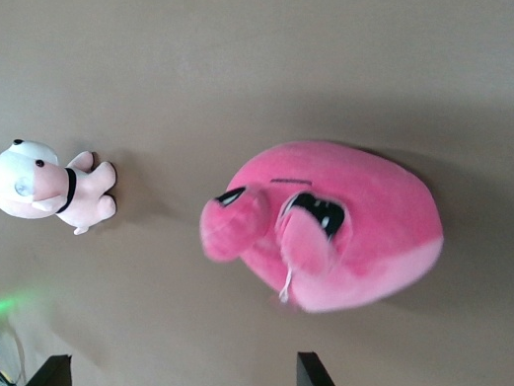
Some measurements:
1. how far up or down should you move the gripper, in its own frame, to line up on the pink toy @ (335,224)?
48mm up.
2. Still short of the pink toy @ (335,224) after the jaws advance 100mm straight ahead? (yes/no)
No.
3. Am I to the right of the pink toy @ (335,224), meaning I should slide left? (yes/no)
No.
